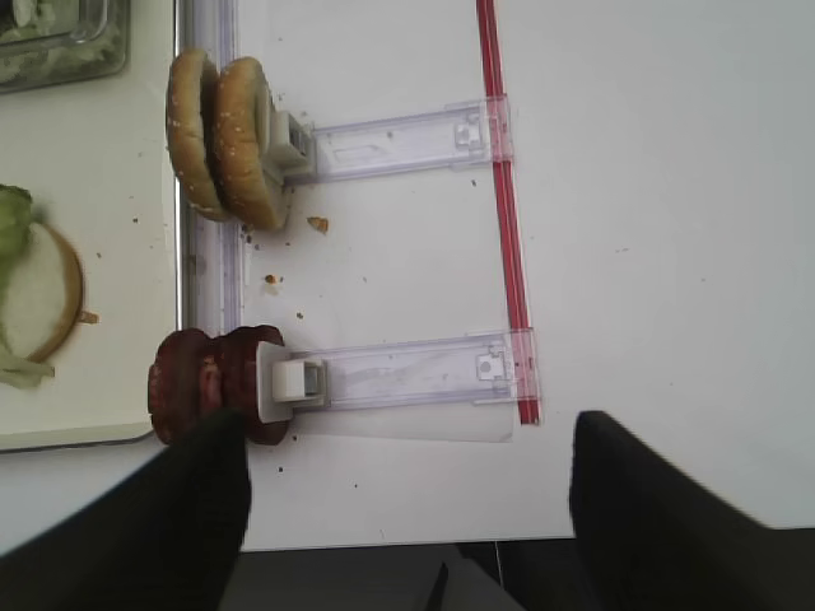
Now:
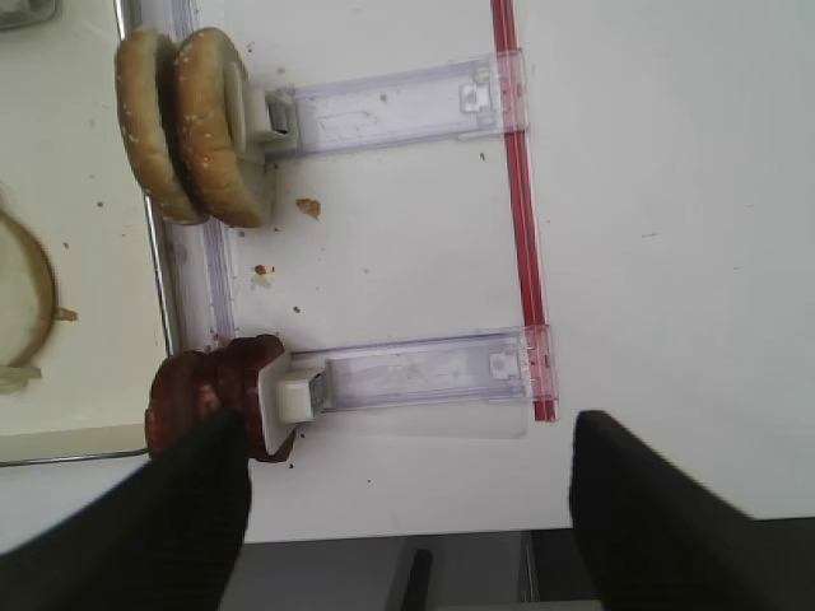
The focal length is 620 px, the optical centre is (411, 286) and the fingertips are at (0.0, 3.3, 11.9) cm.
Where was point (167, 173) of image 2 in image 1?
[200, 155]
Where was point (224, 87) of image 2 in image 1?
[256, 97]
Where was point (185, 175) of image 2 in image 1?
[214, 164]
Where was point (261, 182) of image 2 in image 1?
[279, 199]
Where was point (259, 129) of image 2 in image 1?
[281, 142]
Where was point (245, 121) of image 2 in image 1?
[269, 135]
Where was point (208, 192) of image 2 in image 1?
[232, 180]
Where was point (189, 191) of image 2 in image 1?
[215, 180]
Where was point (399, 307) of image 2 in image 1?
[393, 312]
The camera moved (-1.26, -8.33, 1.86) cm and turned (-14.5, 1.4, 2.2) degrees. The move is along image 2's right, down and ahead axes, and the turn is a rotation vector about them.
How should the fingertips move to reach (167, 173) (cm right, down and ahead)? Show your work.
Match in image 1: (200, 155)
Lens distortion: small
With the camera's turn undone = (200, 155) rotated by (14.5, -1.4, -2.2) degrees = (154, -15)
Parallax in y = -15 - 173 = -188 px
Pixels from centre = -15 - 286 = -301 px
Depth = (focal length * move down - pixels from centre * move ahead) / parallax = (620 * (-8.33) - (-301) * 1.86) / (-188) = (-5164.6 - (-559.86)) / (-188) = -4604.74 / (-188) = 24.5 cm
Right of the camera = (x - centre x) * depth / focal length = (167 - 411) * 24.5 / 620 = -9.6 cm
Down from the camera = (y - centre y) * depth / focal length = (173 - 286) * 24.5 / 620 = -4.5 cm
Offset = (right, down, depth) - fingertips = (-9.6, -4.5, 24.5) - (0.0, 3.3, 11.9) = (-9.6, -7.8, 12.6) cm
Between the fingers? no
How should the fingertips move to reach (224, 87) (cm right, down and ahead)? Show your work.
Match in image 1: (256, 97)
Lens distortion: small
With the camera's turn undone = (256, 97) rotated by (14.5, -1.4, -2.2) degrees = (209, -88)
Parallax in y = -88 - 87 = -175 px
Pixels from centre = -88 - 286 = -374 px
Depth = (focal length * move down - pixels from centre * move ahead) / parallax = (620 * (-8.33) - (-374) * 1.86) / (-175) = (-5164.6 - (-695.64)) / (-175) = -4468.96 / (-175) = 25.5 cm
Right of the camera = (x - centre x) * depth / focal length = (224 - 411) * 25.5 / 620 = -7.7 cm
Down from the camera = (y - centre y) * depth / focal length = (87 - 286) * 25.5 / 620 = -8.2 cm
Offset = (right, down, depth) - fingertips = (-7.7, -8.2, 25.5) - (0.0, 3.3, 11.9) = (-7.7, -11.5, 13.6) cm
Between the fingers? no
